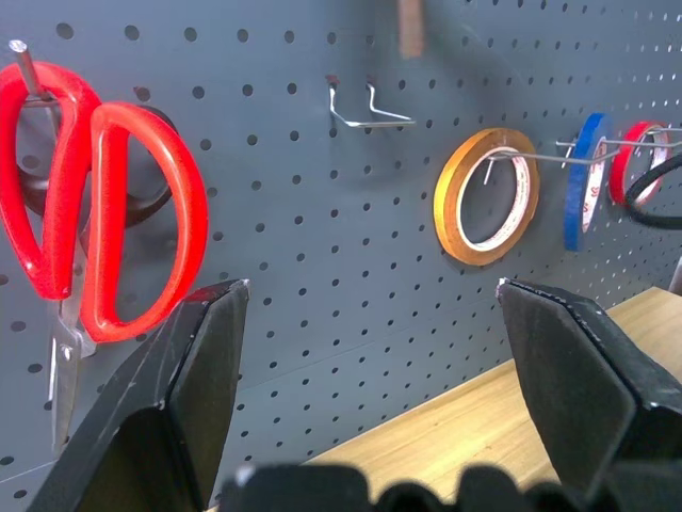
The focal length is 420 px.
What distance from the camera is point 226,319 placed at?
8.9 cm

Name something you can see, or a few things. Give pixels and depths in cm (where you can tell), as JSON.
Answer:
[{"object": "yellow tape ring", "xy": [487, 195]}, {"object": "bare metal hook", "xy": [373, 124], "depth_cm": 24.8}]

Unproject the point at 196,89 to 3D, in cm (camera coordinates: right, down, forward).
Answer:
(-6.9, -8.2, 20.1)

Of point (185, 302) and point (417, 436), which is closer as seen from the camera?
point (185, 302)

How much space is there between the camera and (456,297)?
0.37 metres

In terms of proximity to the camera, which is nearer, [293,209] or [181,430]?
[181,430]

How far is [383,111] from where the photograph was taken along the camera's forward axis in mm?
251

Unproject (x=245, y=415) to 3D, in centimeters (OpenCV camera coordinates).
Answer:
(-6.6, 11.0, 29.2)

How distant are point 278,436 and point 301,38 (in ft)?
0.89

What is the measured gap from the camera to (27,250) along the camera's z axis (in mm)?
146

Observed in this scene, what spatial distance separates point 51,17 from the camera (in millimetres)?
166

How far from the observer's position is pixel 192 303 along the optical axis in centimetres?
8.3

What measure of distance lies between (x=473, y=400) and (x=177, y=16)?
357 mm

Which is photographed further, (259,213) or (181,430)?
(259,213)

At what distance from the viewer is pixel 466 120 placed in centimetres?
29.3

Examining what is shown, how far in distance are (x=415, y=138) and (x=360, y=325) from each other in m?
0.14

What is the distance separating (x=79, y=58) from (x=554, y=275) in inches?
17.06

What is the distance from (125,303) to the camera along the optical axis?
0.21 m
